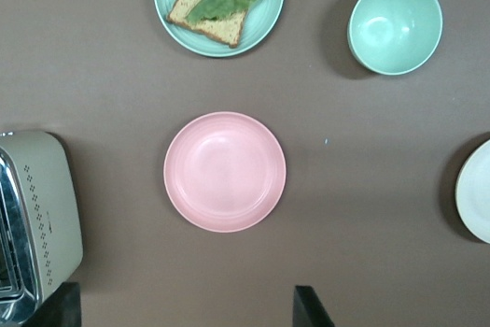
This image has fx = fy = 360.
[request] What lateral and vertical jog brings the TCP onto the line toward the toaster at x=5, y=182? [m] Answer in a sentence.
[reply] Translate 0.241 meters to the left and 0.021 meters up.
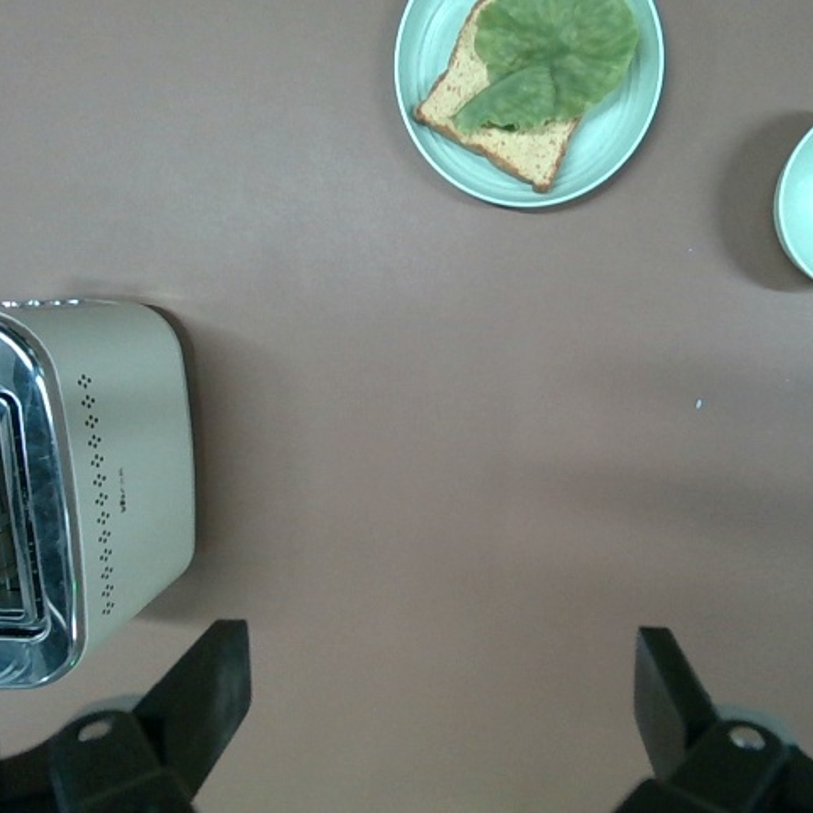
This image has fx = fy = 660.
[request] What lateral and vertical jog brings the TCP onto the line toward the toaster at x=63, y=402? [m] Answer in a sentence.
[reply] Translate 0.248 meters to the left and 0.049 meters up.
